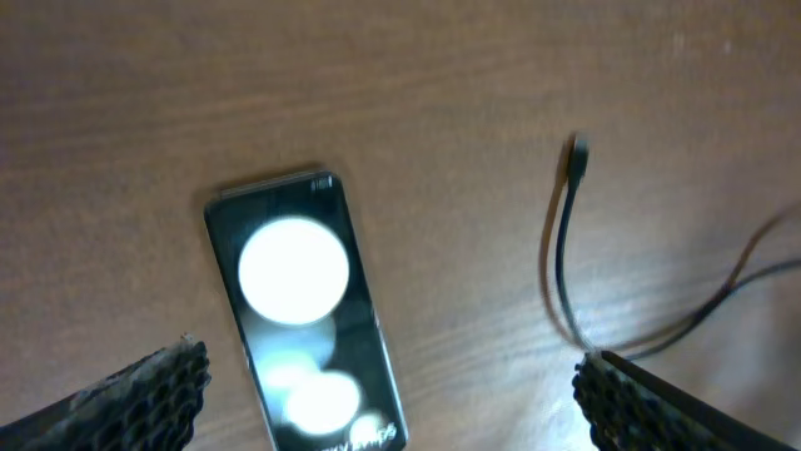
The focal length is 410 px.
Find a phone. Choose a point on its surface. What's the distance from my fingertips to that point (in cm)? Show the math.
Where the fingertips would meet: at (397, 370), depth ≈ 9.5 cm
Phone: at (279, 226), depth ≈ 21.0 cm
Ahead = object depth - fingertip depth = 21.0 - 9.5 = 11.5 cm
Right of the fingertips ≈ -6.2 cm
Down from the fingertips ≈ -3.4 cm
Straight-line distance = √(ahead² + right² + down²) = √(11.5² + (-6.2)² + (-3.4)²) = 13.5 cm
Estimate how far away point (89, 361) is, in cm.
20.0
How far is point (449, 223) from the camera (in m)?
0.237
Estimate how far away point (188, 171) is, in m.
0.207
